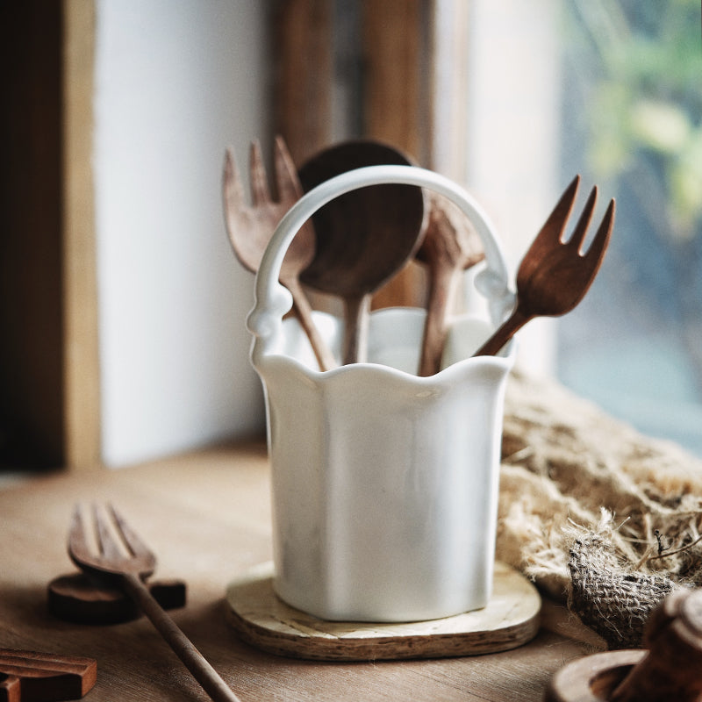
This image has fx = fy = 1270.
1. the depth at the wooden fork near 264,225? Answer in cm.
51.3 centimetres
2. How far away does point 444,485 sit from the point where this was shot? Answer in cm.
45.7 centimetres
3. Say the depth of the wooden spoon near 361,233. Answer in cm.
53.2 centimetres
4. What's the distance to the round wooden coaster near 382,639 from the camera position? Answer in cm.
45.5 centimetres
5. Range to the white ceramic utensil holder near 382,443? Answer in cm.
45.0 centimetres
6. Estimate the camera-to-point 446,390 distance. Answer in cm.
44.7 centimetres
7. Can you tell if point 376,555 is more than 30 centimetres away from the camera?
yes
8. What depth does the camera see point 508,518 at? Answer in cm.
53.6 centimetres
